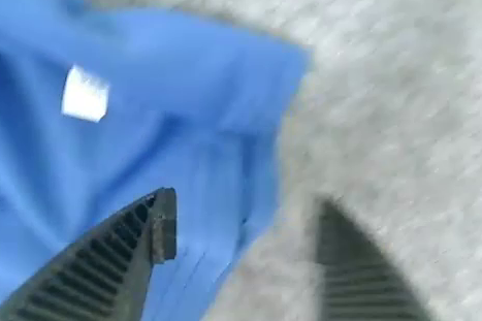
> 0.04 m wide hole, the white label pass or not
Yep.
